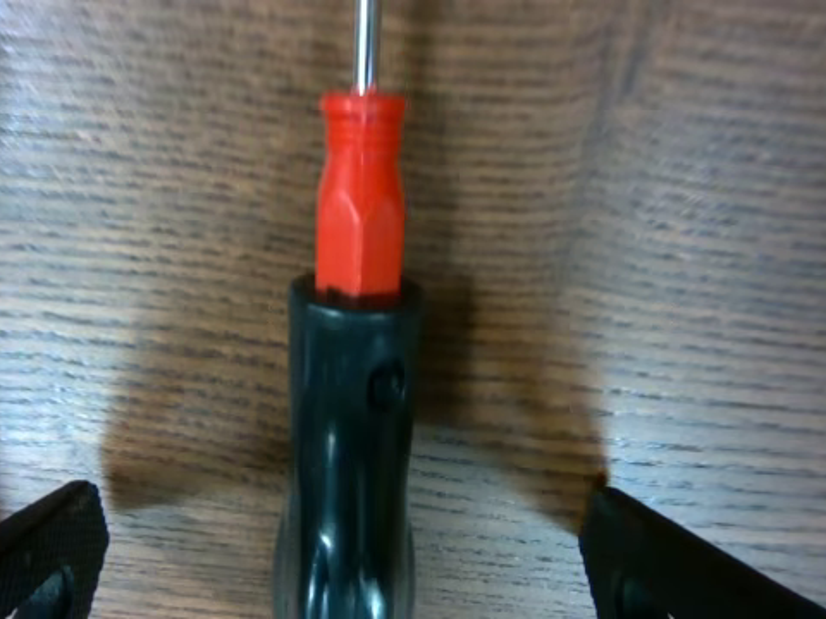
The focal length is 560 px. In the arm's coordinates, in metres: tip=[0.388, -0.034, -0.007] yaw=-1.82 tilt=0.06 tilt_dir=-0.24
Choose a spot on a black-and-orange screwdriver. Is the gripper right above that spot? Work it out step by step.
Black-and-orange screwdriver: at (343, 569)
Going straight down, the gripper lands at: (343, 512)
Offset right in the picture ~ 0.000 m
Offset up in the picture ~ 0.004 m
Picture right, in the arm's axes = (cos(yaw), sin(yaw)) = (cos(-1.82), sin(-1.82)) = (-0.247, -0.969)
Picture up, in the arm's axes = (-sin(yaw), cos(yaw)) = (0.969, -0.247)
Move = offset right * picture right + offset up * picture up = 0.000 * (-0.247, -0.969) + 0.004 * (0.969, -0.247) = (0.004, -0.001) m
Target = tip + move = (0.388, -0.034) + (0.004, -0.001) = (0.392, -0.035) m
Length of the move = sqrt(0.004**2 + (-0.001)**2) = 0.004 m
Lined up (within 0.02 m)? 0.004 < 0.02, so yes
